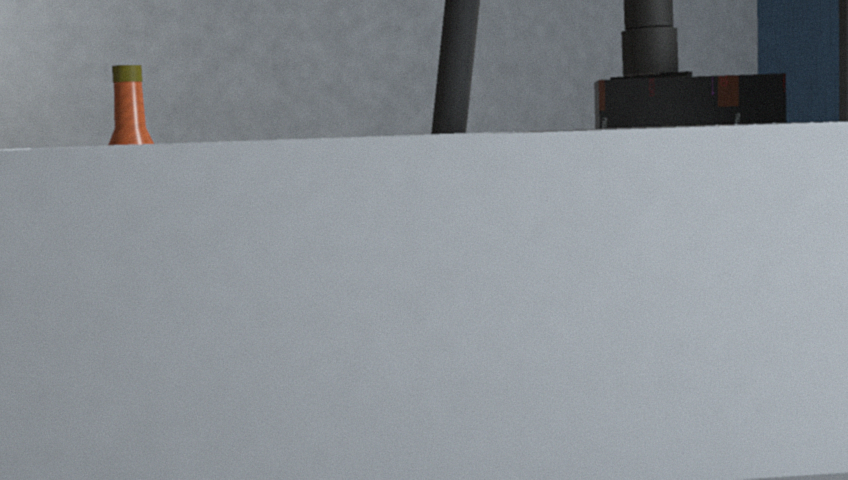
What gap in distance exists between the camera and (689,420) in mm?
736

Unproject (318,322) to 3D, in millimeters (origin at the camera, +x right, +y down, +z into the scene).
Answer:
(-63, 49, 707)

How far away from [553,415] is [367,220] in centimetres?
16.5

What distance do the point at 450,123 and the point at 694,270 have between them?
860mm

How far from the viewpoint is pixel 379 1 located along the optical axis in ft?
13.12

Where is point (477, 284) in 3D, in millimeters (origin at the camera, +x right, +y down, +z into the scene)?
(32, 27, 715)

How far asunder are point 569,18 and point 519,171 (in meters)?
3.82

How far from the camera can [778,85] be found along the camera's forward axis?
1.25m

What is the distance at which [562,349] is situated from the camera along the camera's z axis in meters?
0.72

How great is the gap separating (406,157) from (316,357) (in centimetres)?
13.0

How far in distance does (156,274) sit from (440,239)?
0.551ft

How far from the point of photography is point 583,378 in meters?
0.73

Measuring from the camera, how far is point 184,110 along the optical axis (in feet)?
12.03

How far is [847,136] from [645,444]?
22.6cm

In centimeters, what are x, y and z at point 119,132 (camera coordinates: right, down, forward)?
(-31.2, -11.0, 122.0)

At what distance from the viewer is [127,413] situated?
0.70m

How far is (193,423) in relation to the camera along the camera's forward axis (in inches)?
27.73

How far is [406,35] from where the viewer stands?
4063mm
